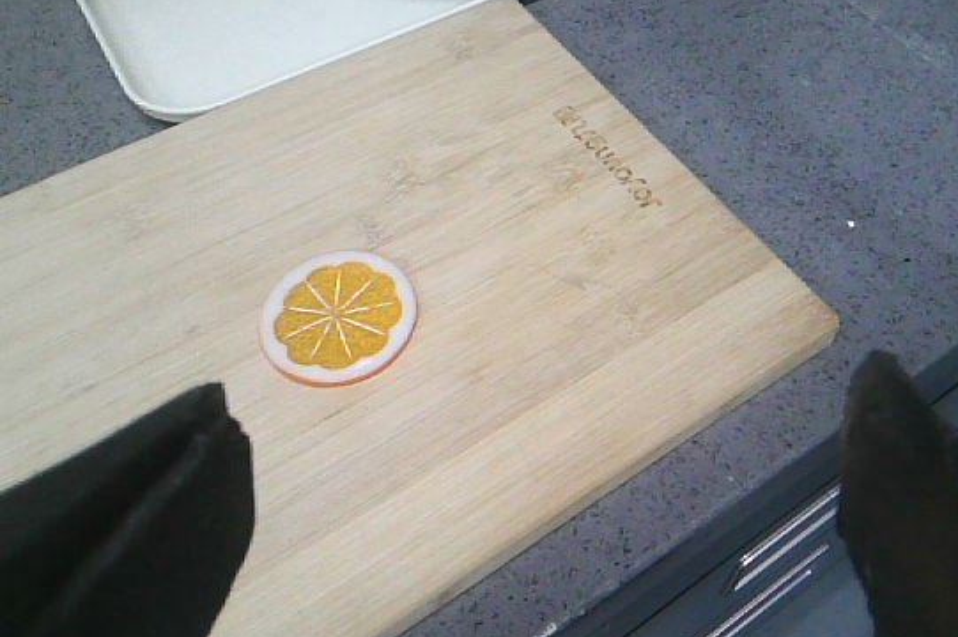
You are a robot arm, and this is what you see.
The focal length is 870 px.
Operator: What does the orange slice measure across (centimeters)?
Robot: 5.7
